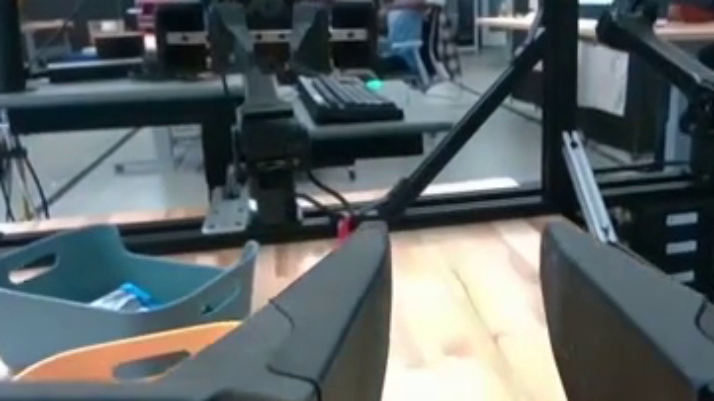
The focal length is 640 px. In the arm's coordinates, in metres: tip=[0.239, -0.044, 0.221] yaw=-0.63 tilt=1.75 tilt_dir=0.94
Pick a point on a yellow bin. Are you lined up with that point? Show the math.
Yellow bin: at (89, 364)
Going straight down, the gripper lands: below the picture
Gap right in the picture ~ -0.206 m
Gap up in the picture ~ 0.243 m
Picture right, in the arm's axes = (cos(yaw), sin(yaw)) = (cos(-0.63), sin(-0.63)) = (0.808, -0.589)
Picture up, in the arm's axes = (-sin(yaw), cos(yaw)) = (0.589, 0.808)
Move = gap right * picture right + gap up * picture up = -0.206 * (0.808, -0.589) + 0.243 * (0.589, 0.808) = (-0.023, 0.318) m
New position = tip + move = (0.239, -0.044) + (-0.023, 0.318) = (0.216, 0.274) m
Distance to move = sqrt((-0.023)**2 + 0.318**2) = 0.319 m
Lined up (within 0.02 m)? 0.319 >= 0.02, so no
